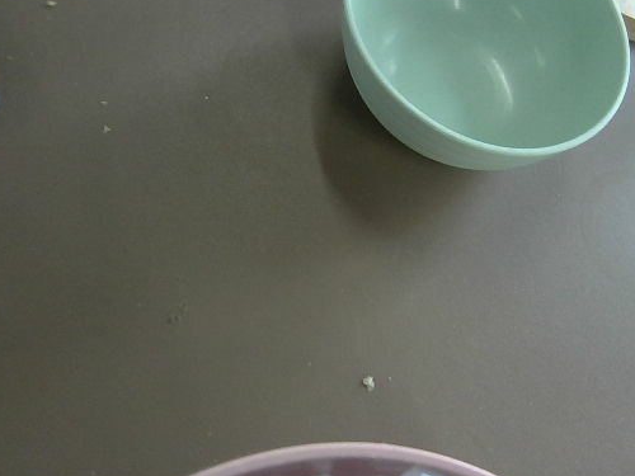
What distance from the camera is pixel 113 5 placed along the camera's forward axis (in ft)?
0.926

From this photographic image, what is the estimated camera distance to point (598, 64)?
26.7 centimetres

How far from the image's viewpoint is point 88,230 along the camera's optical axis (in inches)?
9.70

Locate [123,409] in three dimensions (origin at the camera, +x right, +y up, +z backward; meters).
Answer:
(-0.073, -0.065, -0.227)

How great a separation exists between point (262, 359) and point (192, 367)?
2.8cm

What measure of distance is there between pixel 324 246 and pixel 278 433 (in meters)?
0.081

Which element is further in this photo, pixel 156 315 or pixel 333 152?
pixel 333 152

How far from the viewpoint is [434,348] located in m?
0.258

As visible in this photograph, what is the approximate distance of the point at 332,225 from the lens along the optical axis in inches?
10.53

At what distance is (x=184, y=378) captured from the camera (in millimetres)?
235

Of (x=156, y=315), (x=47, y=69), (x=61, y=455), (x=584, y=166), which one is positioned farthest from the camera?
(x=584, y=166)

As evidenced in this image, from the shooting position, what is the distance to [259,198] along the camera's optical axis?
10.43 inches

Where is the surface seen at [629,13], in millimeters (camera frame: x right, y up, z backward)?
(181, 131, -332)

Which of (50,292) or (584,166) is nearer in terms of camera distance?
(50,292)

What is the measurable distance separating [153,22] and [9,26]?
61 mm

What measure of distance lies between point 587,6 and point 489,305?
0.150m

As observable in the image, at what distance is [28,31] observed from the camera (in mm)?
270

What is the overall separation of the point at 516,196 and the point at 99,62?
0.680 ft

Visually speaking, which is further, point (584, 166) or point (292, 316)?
point (584, 166)

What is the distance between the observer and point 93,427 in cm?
22.3

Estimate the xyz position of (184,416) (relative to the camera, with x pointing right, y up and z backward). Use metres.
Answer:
(-0.051, -0.069, -0.230)

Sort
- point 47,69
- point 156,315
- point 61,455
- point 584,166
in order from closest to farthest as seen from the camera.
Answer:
point 61,455 → point 156,315 → point 47,69 → point 584,166

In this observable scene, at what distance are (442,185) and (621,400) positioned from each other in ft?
0.431
